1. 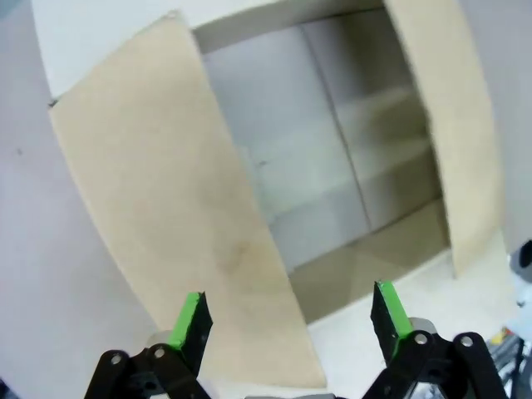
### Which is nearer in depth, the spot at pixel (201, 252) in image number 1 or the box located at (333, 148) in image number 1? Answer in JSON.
{"answer": "spot at pixel (201, 252) in image number 1"}

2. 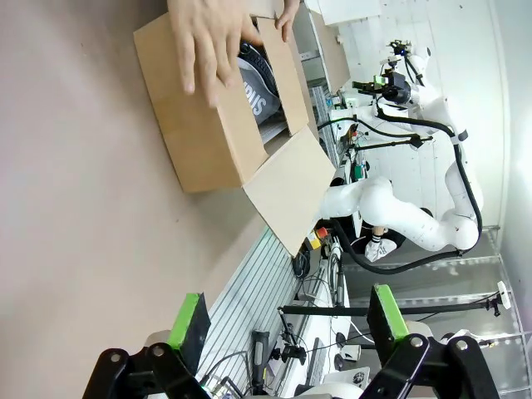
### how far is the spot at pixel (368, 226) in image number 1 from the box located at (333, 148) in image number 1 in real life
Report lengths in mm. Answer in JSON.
{"answer_mm": 104}

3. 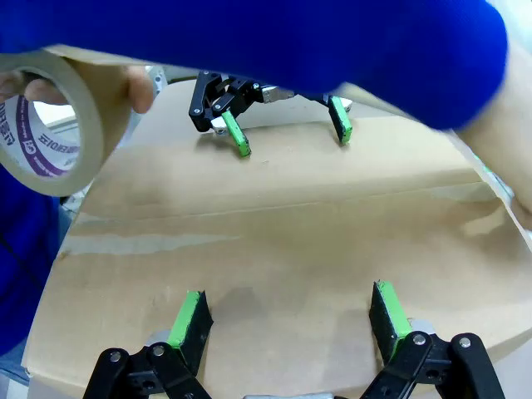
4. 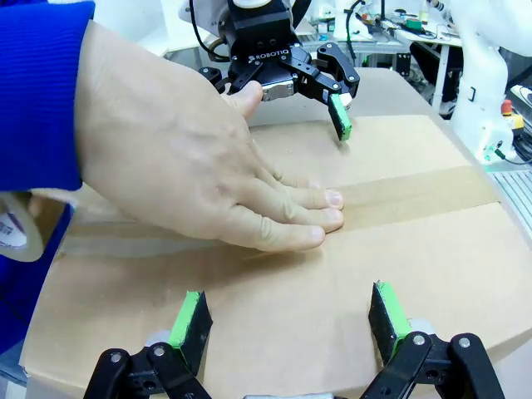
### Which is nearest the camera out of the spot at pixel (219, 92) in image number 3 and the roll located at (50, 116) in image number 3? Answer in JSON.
{"answer": "spot at pixel (219, 92) in image number 3"}

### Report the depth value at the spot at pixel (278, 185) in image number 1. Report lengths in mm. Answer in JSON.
{"answer_mm": 312}

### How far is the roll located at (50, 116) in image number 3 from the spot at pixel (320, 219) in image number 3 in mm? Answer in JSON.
{"answer_mm": 888}

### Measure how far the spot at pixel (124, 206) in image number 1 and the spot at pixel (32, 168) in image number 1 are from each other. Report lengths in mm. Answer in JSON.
{"answer_mm": 195}

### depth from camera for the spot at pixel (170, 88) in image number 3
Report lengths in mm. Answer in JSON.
{"answer_mm": 691}

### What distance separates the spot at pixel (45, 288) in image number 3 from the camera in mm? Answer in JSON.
{"answer_mm": 170}

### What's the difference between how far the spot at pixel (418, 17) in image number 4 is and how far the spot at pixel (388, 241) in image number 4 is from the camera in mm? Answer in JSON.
{"answer_mm": 1506}

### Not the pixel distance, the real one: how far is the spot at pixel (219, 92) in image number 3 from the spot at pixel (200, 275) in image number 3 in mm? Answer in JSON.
{"answer_mm": 179}

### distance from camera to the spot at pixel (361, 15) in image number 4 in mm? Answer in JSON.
{"answer_mm": 1705}

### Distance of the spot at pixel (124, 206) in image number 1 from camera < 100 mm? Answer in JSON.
{"answer": false}

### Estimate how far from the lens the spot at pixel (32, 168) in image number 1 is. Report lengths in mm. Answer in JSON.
{"answer_mm": 258}

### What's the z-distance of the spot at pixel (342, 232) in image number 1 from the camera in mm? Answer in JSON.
{"answer_mm": 340}

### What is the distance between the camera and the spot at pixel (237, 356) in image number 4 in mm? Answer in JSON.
{"answer_mm": 132}

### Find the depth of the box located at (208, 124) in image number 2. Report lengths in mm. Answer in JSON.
{"answer_mm": 373}

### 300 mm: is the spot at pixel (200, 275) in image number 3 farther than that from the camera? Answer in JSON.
{"answer": false}

